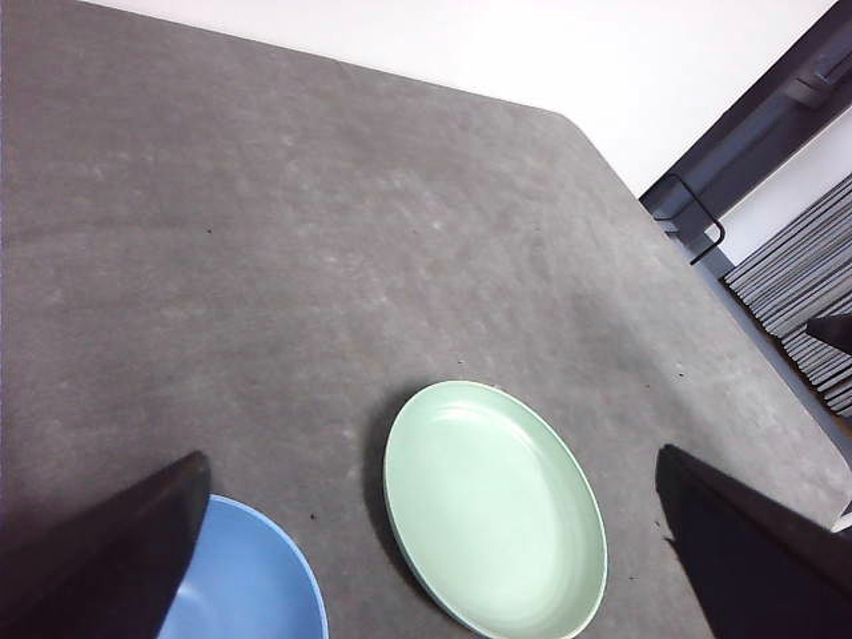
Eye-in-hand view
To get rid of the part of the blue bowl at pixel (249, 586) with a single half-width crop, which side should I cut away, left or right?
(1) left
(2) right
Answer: 1
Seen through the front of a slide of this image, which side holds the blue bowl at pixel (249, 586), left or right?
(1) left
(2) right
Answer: 1
